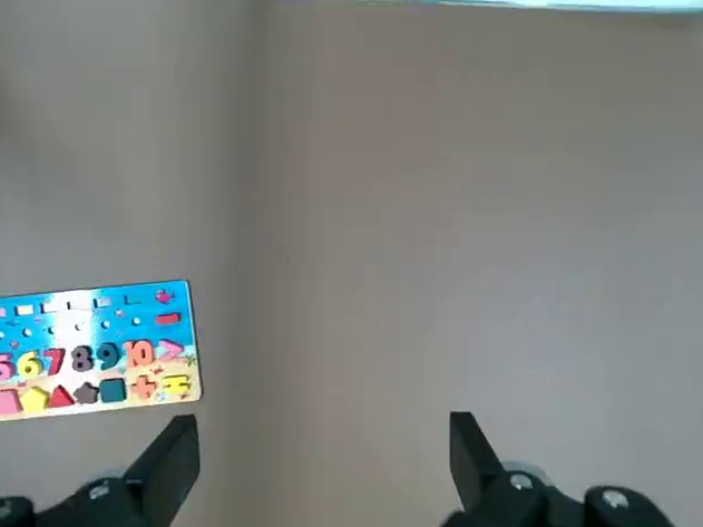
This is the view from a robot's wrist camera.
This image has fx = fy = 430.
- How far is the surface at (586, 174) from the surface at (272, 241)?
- I'd say 47.8 cm.
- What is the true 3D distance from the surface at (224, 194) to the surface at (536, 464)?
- Estimated: 62.3 cm.
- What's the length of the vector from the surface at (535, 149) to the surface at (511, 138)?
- approx 3.9 cm
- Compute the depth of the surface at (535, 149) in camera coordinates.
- I'd estimate 63.8 cm.
